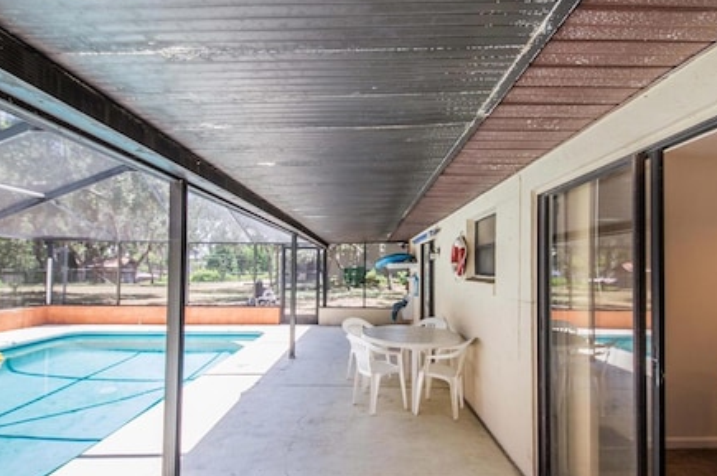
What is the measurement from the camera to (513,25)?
1.24 meters

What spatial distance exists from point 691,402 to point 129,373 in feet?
25.6

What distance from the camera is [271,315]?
1084 cm

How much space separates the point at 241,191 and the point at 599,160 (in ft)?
8.49

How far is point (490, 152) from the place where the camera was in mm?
2496

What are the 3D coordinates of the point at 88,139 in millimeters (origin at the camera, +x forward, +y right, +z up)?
(1890, -1242, 441)

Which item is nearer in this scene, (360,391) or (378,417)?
(378,417)

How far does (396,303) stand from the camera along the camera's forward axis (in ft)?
34.8

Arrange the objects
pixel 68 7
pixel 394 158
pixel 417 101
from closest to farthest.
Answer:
1. pixel 68 7
2. pixel 417 101
3. pixel 394 158

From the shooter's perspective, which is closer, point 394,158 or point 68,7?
point 68,7

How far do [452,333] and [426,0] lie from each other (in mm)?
4205

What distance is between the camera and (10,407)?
5.07 meters

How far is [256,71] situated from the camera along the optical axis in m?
1.51

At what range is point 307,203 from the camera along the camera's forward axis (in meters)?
4.40

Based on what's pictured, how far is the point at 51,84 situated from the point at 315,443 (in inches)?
119

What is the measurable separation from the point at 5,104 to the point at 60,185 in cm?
919

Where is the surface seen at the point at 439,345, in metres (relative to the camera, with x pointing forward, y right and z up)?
(4.07, 0.85, -1.14)

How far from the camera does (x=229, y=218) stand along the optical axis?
11.5 m

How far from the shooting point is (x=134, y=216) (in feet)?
37.2

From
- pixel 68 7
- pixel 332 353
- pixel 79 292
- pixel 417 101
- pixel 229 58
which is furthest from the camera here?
pixel 79 292

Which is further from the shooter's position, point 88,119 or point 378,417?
point 378,417

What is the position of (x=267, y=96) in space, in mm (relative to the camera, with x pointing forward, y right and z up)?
(1724, -376, 575)

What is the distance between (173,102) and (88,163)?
8223 millimetres
